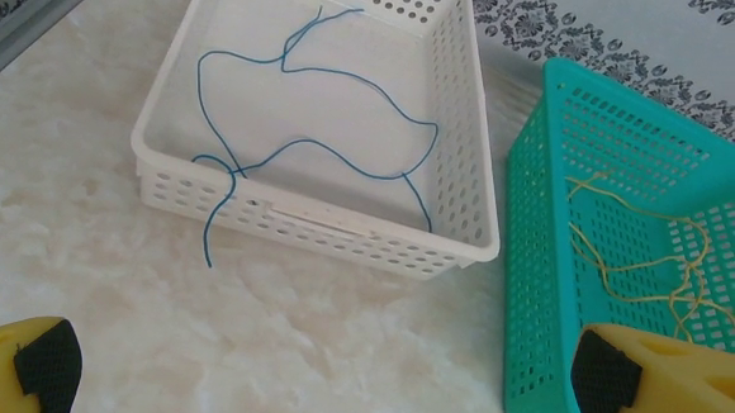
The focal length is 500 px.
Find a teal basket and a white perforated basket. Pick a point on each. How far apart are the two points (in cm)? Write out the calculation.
Teal basket: at (546, 274), depth ≈ 35.7 cm
White perforated basket: at (304, 223), depth ≈ 34.1 cm
Difference in the image plane ≈ 17.8 cm
Depth difference = 35.7 − 34.1 = 1.6 cm
Total distance = √(difference in the image plane² + depth difference²) = √(17.8² + 1.6²) = 17.9 cm
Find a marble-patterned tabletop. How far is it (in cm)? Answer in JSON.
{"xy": [76, 237], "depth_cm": 33.1}
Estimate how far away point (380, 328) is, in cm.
37.3
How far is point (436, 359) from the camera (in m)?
0.374
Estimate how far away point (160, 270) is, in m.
0.339
